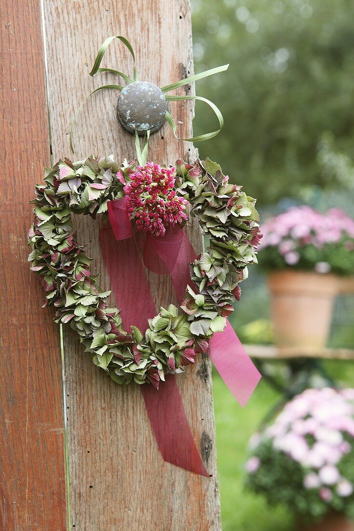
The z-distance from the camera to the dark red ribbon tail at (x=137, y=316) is 86.5cm.
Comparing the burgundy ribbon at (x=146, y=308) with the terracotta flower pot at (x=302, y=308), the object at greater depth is the terracotta flower pot.
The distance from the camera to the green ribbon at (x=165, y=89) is 86.2cm.
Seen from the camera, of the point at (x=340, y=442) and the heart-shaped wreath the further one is the point at (x=340, y=442).
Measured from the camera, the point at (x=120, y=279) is 86.8cm away.
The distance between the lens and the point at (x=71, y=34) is 86.2cm.
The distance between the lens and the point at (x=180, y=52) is 88.0cm.
